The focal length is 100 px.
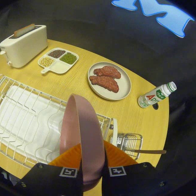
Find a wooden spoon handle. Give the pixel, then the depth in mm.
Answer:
(149, 151), 205 mm

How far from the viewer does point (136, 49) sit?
426 millimetres

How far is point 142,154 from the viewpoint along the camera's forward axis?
333 mm

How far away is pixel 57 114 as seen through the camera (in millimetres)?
294

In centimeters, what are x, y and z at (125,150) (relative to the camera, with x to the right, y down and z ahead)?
(9.3, 19.4, 27.4)

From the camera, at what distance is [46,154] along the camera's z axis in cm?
22.6

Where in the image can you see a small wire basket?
[129,141]

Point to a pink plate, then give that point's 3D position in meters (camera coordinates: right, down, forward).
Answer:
(84, 126), at (-0.013, 0.033, 0.096)

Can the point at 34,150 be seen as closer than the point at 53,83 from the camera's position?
Yes

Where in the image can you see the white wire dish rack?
[18,117]

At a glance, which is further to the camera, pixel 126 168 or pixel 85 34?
pixel 85 34

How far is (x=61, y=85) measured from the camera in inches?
13.82

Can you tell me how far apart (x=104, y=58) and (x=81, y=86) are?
0.250 meters

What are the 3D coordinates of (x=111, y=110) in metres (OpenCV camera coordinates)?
(0.053, 0.054, 0.373)

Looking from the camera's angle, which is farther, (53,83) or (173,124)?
(173,124)

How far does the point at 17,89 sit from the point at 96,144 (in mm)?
366

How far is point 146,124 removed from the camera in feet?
1.305

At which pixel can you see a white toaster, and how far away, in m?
(23, 46), 0.243 m

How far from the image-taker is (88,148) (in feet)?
0.264

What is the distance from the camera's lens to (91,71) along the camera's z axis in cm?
40.9

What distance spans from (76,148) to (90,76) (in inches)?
12.94

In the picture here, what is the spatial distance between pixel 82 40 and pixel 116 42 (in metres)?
0.186

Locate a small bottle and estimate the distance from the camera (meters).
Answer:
(156, 95), 0.331 meters
